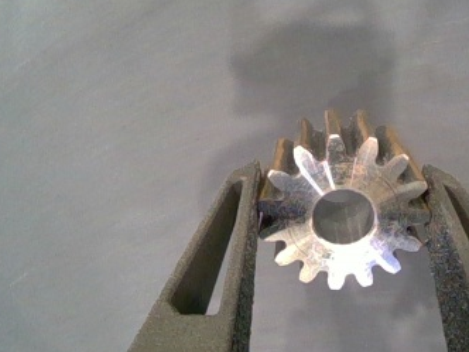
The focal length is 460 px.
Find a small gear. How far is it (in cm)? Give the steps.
Location: (343, 209)
Edge pixels: (281, 242), (407, 157)
Apparent size = √((407 - 281)² + (242 - 157)²) = 152 px
Physical size ≈ 3.7 cm
Depth = focal length × physical size / apparent size = 460 × 3.7 / 152 = 11.2 cm
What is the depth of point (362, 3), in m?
0.172
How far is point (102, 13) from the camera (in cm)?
17.2
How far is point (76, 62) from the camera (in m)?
0.176
